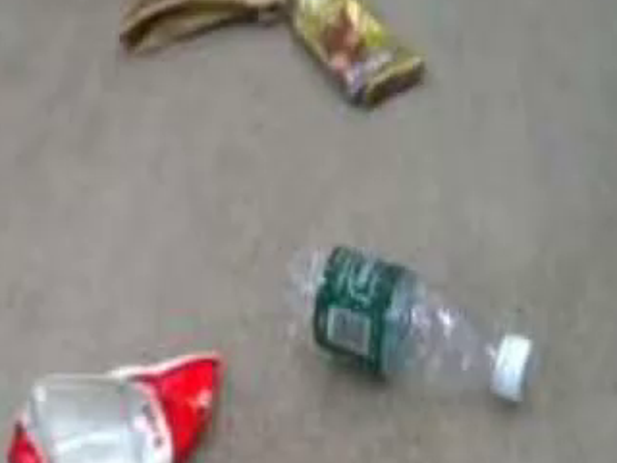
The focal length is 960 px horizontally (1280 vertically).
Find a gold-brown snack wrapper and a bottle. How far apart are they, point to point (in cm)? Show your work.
Gold-brown snack wrapper: at (330, 22), depth ≈ 98.3 cm
Bottle: at (376, 315), depth ≈ 65.8 cm
Gap in the image plane ≈ 24.3 cm
Depth gap = 98.3 − 65.8 = 32.5 cm
Distance = √(gap in the image plane² + depth gap²) = √(24.3² + 32.5²) = 40.6 cm
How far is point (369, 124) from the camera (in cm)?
89.0
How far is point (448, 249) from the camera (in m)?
0.763
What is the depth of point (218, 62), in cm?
102.1
